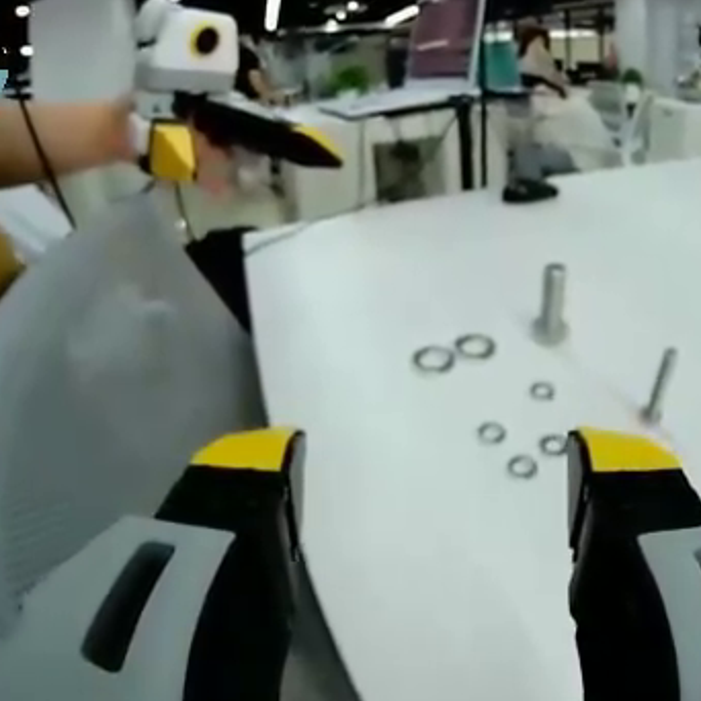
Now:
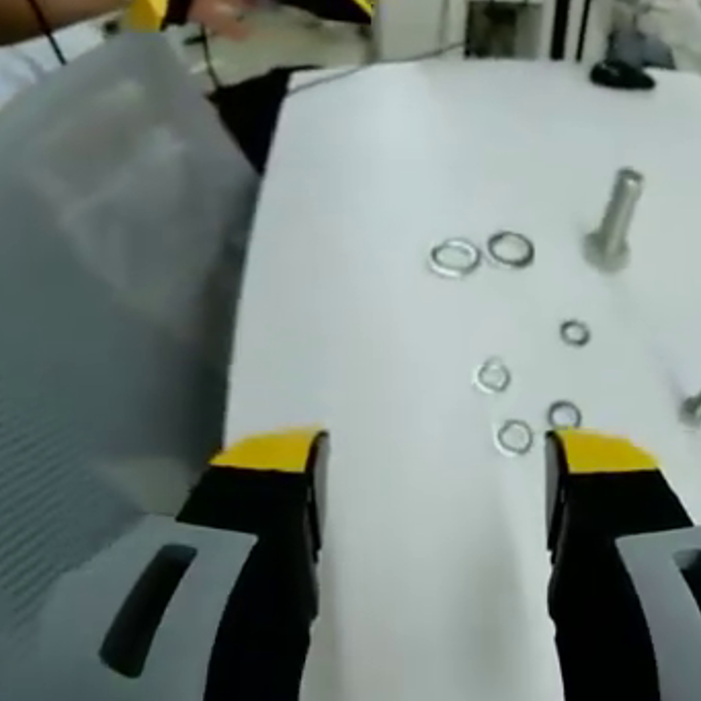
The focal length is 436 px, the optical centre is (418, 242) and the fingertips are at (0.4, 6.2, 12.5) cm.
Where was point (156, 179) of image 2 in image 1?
[173, 325]
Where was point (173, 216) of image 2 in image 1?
[184, 361]
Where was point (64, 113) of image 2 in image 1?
[93, 261]
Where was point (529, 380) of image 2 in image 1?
[517, 429]
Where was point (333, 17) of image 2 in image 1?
[307, 164]
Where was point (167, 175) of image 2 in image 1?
[179, 322]
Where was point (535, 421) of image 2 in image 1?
[532, 454]
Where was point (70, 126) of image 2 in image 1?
[102, 271]
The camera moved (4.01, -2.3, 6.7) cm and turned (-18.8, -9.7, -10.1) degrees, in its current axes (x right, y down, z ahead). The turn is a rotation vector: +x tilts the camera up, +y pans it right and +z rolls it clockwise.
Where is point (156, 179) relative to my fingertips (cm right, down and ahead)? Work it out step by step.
Match in image 1: (173, 325)
Lens distortion: noticeable, but triangulation still works here
Corrected for the turn = (173, 325) rotated by (18.8, 9.7, 10.1) degrees = (264, 145)
Disparity in x = 264 - 156 = 108 px
Pixels from centre = 264 - 418 = -154 px
Depth = (focal length * move right - pixels from centre * move ahead) / disparity = (436 * 4.01 - (-154) * 6.7) / 108 = (1748.36 - (-1031.8)) / 108 = 2780.16 / 108 = 25.7 cm
Right of the camera ~ -17.9 cm
Down from the camera ~ -4.3 cm
Offset = (right, down, depth) - fingertips = (-17.9, -4.3, 25.7) - (0.4, 6.2, 12.5) = (-18.3, -10.5, 13.2) cm
Would closing now pinch that exact spot? no
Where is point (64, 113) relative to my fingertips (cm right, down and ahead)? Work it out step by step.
Match in image 1: (93, 261)
Lens distortion: too large to triangulate
Depth ~ 18.2 cm
Right of the camera ~ -20.6 cm
Down from the camera ~ -7.5 cm
Offset = (right, down, depth) - fingertips = (-20.6, -7.5, 18.2) - (0.4, 6.2, 12.5) = (-21.0, -13.7, 5.7) cm
Would closing now pinch that exact spot? no
